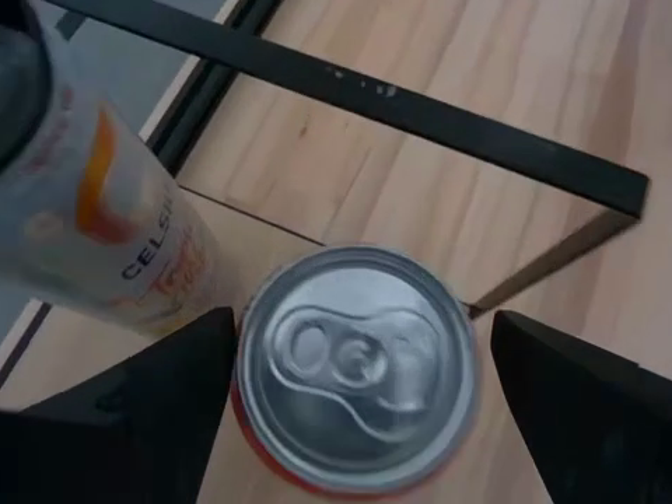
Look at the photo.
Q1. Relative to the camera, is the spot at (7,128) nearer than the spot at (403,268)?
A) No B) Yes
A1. B)

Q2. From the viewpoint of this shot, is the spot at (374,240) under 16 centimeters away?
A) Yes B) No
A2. B)

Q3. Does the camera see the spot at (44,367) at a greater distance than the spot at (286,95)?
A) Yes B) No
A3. B)

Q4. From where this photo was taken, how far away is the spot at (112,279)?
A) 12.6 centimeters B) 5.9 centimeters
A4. A)

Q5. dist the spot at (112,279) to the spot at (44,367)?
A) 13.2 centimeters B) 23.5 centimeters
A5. A)

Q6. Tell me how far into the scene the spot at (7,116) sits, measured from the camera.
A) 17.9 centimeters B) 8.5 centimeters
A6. B)

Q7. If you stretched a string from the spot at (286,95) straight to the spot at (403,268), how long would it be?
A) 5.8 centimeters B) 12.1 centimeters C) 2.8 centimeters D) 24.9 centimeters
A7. D)

